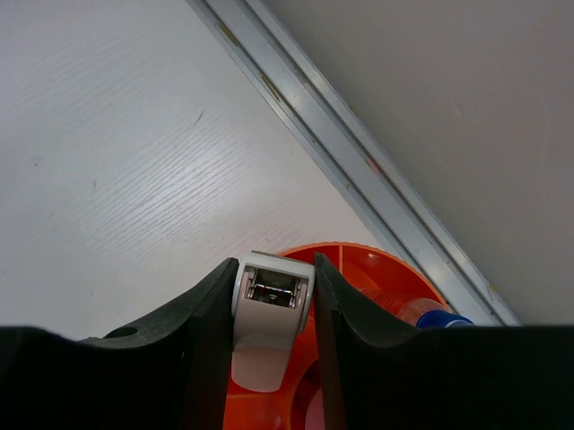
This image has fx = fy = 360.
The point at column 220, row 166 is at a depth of 10.7 inches.
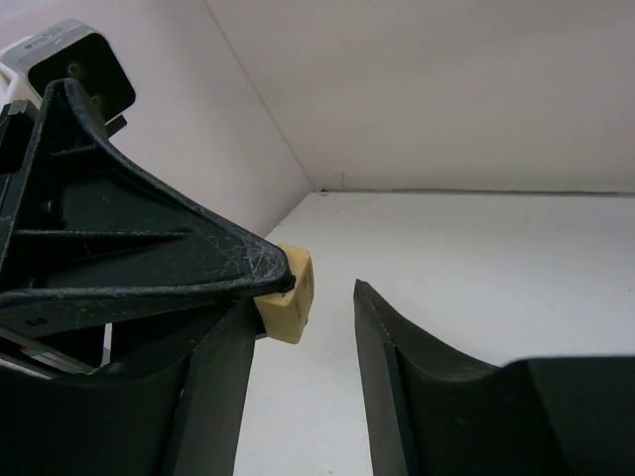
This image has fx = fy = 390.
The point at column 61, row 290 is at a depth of 4.3 inches.
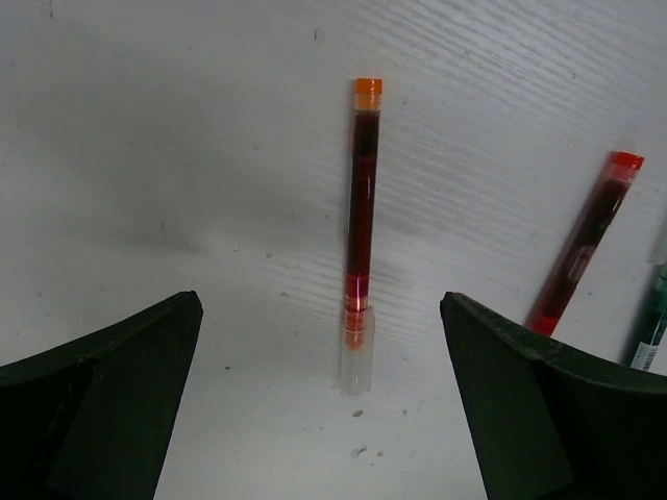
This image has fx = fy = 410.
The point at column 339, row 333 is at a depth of 7.5 inches.
